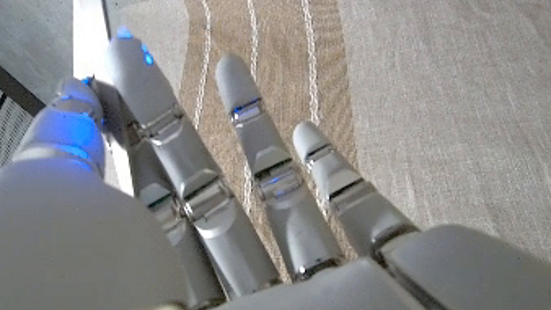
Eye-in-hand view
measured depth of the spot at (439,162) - 49.3 cm.
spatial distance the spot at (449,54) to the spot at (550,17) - 11.7 cm.
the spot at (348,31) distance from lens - 65.2 cm.
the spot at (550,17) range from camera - 55.5 cm.
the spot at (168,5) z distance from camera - 92.4 cm.
